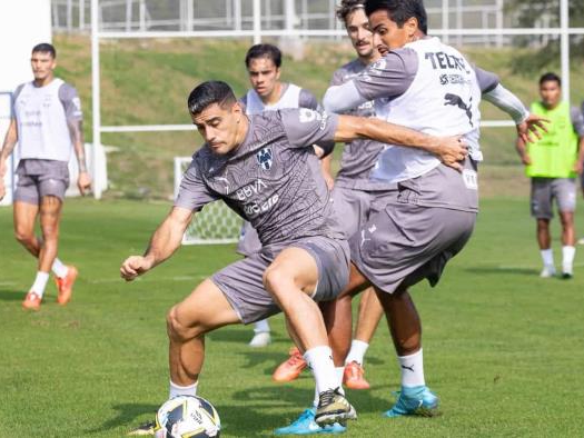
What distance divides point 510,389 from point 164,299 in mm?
5419

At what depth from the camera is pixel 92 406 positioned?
8.23 m

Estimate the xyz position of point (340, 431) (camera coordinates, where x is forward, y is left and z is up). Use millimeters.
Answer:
(7415, -241, -1047)

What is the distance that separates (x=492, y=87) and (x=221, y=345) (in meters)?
3.59

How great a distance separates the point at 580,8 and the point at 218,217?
1540cm

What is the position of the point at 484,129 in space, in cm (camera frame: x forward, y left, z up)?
(4284, -547, 255)

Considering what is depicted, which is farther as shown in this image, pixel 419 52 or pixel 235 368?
pixel 235 368

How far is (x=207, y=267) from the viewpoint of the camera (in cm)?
1686

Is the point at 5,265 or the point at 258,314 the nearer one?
the point at 258,314

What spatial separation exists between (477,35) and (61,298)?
50.4 feet

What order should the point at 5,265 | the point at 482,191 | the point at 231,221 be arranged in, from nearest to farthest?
the point at 5,265
the point at 231,221
the point at 482,191

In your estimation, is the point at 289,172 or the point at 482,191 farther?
the point at 482,191

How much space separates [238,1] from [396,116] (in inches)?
880

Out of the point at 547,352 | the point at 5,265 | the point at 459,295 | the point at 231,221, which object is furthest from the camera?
the point at 231,221

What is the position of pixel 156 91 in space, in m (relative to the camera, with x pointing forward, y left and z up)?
(42.52, 3.82, 3.58)

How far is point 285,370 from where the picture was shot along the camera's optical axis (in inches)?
361

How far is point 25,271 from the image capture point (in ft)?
53.2

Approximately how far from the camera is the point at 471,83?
762 cm

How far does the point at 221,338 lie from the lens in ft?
37.0

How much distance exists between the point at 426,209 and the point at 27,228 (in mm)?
6390

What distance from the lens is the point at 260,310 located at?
282 inches

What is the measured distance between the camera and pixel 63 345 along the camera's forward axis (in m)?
10.7

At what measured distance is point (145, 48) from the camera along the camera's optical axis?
145ft
